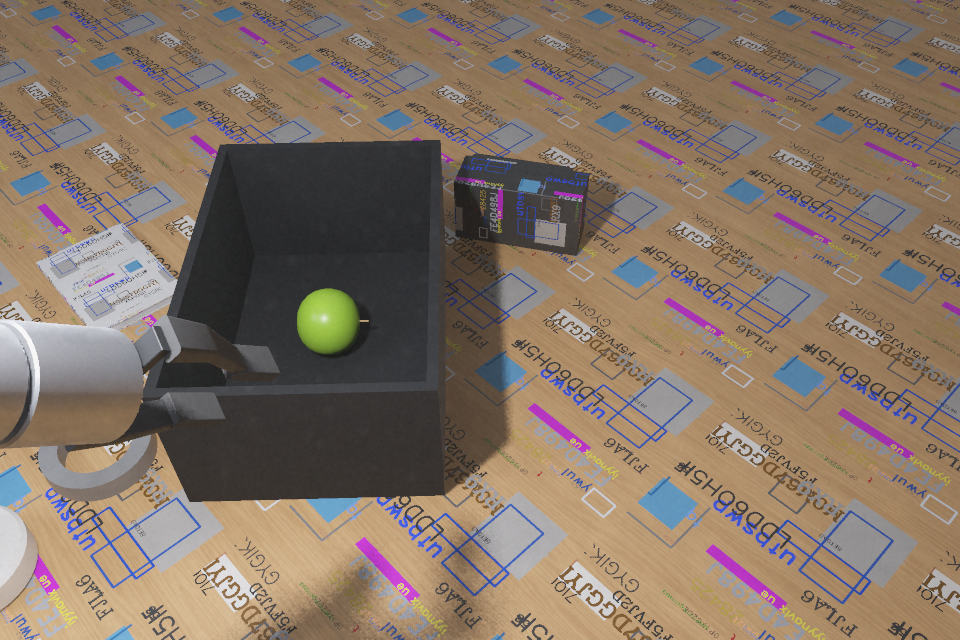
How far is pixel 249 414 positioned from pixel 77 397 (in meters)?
0.370

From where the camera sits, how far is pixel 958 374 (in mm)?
988

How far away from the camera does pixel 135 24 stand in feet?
5.151

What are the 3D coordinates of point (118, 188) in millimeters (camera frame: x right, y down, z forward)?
(-518, -188, 1237)

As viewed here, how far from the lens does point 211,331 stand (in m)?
0.479

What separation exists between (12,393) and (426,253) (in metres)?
0.770

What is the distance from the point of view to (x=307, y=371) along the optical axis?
3.260 ft

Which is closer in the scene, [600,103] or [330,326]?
[330,326]

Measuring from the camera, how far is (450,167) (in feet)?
4.154

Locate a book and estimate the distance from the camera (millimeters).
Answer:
(110, 279), 1089 millimeters

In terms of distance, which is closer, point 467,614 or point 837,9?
point 467,614

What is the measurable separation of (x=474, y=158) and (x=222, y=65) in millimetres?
593

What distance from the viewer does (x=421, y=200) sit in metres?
1.073

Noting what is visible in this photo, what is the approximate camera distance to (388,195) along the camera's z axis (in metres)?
1.066

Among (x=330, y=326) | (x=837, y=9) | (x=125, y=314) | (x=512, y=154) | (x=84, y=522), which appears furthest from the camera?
(x=837, y=9)

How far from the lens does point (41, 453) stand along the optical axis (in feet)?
2.926

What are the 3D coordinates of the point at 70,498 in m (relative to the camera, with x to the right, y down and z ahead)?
(-0.417, 0.182, 0.879)

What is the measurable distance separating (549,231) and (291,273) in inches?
13.21
